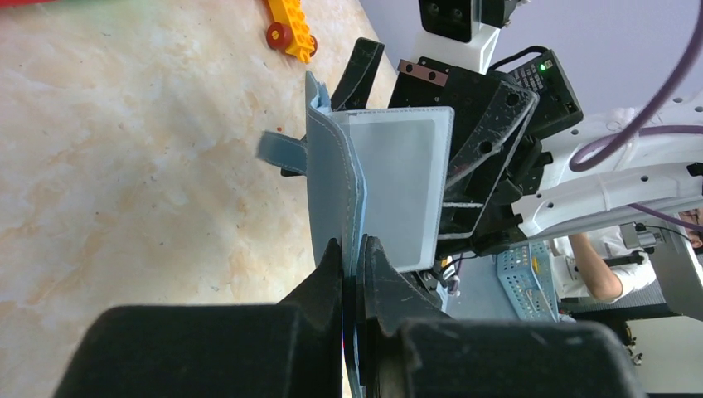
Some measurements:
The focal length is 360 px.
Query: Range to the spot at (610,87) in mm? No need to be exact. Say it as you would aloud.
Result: six hundred fifty-seven millimetres
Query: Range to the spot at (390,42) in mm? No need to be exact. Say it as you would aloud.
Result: seven hundred twenty-seven millimetres
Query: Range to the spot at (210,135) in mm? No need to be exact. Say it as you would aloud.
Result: two hundred ninety-five millimetres
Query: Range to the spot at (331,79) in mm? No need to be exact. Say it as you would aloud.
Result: four hundred ninety-three millimetres
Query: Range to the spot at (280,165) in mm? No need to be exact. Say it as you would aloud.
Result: two hundred thirty-seven millimetres
